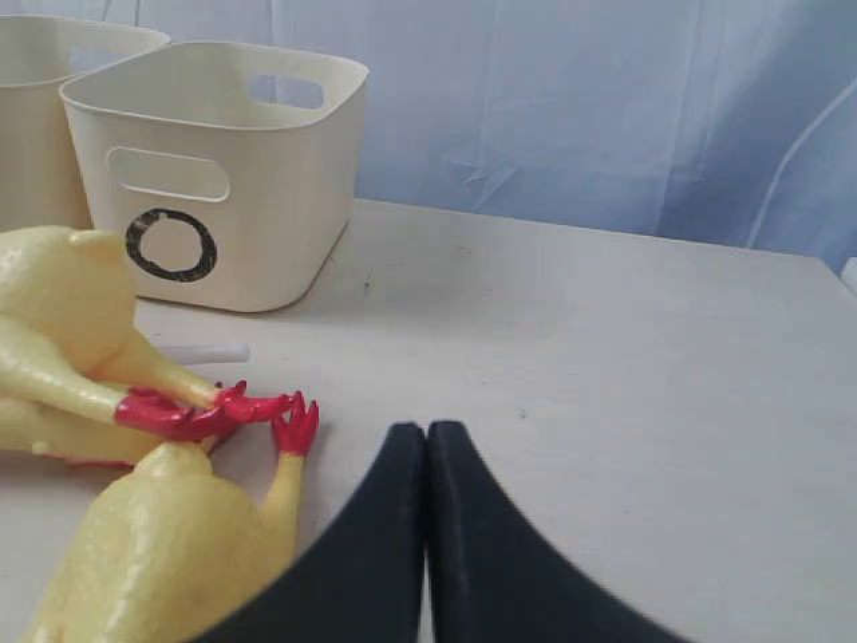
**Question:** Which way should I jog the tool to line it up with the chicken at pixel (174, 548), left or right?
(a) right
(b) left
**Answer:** (b)

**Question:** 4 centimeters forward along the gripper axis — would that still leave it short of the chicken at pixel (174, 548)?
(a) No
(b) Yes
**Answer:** (b)

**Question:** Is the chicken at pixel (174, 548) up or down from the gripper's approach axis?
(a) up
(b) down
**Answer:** (b)

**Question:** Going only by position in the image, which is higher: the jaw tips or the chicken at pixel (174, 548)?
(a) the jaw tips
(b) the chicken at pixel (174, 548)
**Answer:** (a)

